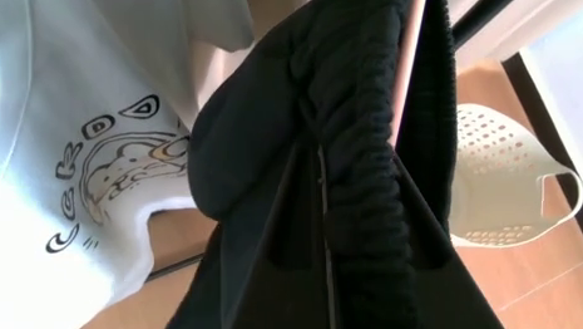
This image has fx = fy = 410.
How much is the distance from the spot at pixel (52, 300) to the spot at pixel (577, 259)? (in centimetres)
About 164 centimetres apart.
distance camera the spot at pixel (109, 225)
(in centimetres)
The spot at pixel (109, 225) sits about 52 centimetres away.
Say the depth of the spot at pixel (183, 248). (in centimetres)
The camera is 120 centimetres from the spot at pixel (183, 248).
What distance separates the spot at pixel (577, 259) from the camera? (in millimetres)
I'd estimate 1428 millimetres.
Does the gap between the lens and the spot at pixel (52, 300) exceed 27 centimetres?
yes
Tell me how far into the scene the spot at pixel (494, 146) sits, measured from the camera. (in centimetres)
About 117 centimetres.
